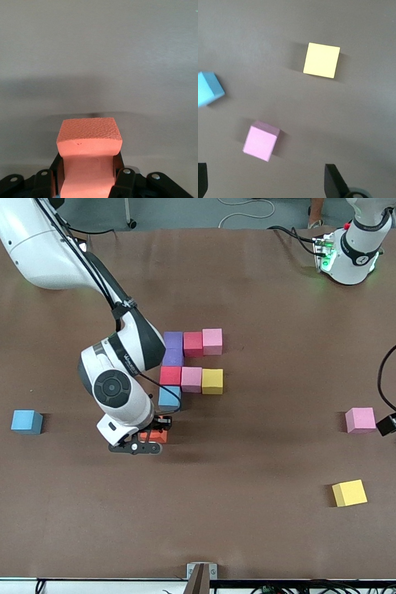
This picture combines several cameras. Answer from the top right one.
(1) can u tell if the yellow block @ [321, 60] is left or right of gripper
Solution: right
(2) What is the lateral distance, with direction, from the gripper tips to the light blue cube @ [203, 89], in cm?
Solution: left: 15.4 centimetres
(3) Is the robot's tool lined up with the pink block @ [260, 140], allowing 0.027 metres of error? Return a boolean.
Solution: false
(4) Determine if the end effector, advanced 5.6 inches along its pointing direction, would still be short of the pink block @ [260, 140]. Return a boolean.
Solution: true
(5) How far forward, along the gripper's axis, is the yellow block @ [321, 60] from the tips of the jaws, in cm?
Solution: roughly 23.8 centimetres
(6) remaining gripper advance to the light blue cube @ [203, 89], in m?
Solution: roughly 0.276 metres
